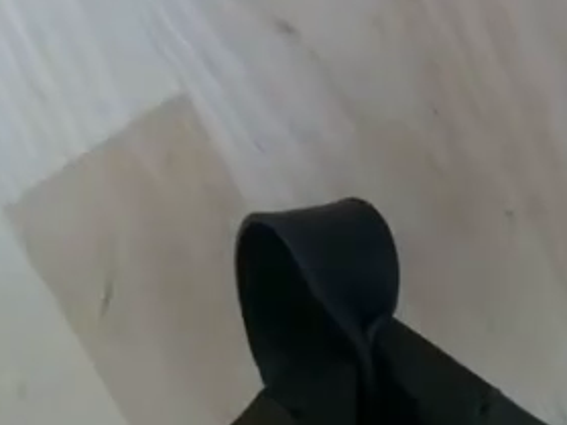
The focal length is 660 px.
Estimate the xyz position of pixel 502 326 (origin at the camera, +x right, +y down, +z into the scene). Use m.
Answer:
(0.036, 0.019, 0.108)

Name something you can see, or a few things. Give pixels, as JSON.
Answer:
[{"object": "small black ring", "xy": [318, 285]}]

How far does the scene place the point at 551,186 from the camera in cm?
10.2

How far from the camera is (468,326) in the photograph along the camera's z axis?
0.358ft

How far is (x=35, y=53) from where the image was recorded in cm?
10.7

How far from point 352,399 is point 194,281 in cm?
4.6

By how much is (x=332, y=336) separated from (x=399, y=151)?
32 millimetres

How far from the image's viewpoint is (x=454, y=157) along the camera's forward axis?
10.3 cm

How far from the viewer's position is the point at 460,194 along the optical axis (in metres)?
0.10

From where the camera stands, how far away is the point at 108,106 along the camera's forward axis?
0.353 ft

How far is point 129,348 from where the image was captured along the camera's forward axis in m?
0.12

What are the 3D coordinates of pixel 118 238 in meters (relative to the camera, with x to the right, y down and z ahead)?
(-0.028, 0.005, 0.113)

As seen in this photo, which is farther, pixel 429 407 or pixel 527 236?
pixel 527 236

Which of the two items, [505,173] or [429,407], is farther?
[505,173]

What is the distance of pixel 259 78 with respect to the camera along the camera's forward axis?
0.10 metres

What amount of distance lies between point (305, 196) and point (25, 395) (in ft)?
0.21
